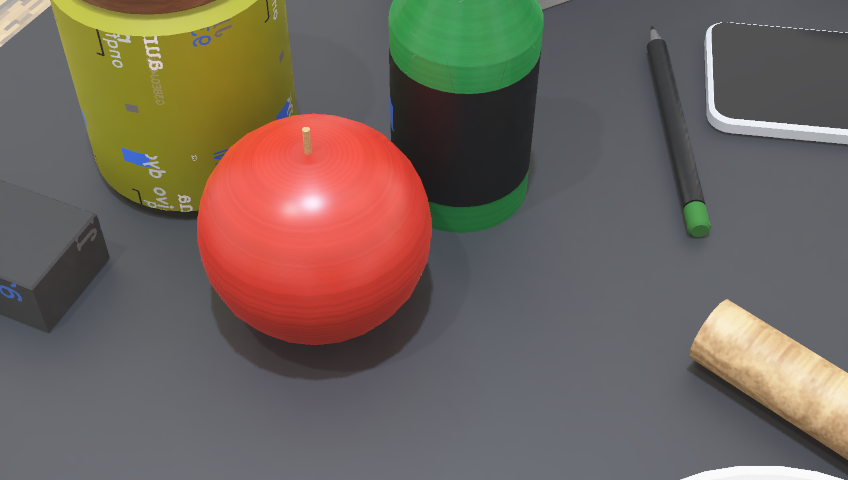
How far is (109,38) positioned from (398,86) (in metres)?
0.102

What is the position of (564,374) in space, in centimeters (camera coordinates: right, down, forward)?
(5.0, 4.8, 42.2)

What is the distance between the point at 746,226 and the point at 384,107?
0.161m

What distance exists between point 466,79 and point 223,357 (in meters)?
0.132

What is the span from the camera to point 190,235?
46.5 cm

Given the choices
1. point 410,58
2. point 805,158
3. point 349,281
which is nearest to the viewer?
point 349,281

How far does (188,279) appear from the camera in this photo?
0.450 m

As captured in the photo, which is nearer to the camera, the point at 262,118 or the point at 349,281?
the point at 349,281

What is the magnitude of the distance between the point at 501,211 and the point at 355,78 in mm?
107

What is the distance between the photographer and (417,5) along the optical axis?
0.405 metres

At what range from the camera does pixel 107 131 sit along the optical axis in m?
0.443

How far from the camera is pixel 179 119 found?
0.429 metres

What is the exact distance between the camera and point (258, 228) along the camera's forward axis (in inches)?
14.93

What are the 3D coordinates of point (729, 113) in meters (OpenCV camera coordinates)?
(0.130, -0.054, 0.501)

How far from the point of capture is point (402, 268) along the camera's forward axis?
39.4 cm

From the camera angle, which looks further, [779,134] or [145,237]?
[779,134]

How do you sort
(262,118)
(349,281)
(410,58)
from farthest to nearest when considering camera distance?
1. (262,118)
2. (410,58)
3. (349,281)

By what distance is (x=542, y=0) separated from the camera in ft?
1.820

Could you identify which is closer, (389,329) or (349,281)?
(349,281)

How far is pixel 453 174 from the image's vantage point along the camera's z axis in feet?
1.450

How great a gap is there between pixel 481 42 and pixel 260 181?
0.089 m

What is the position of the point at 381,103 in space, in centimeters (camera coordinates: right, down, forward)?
(-1.9, -6.0, 51.6)

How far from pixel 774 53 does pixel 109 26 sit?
29.2 centimetres
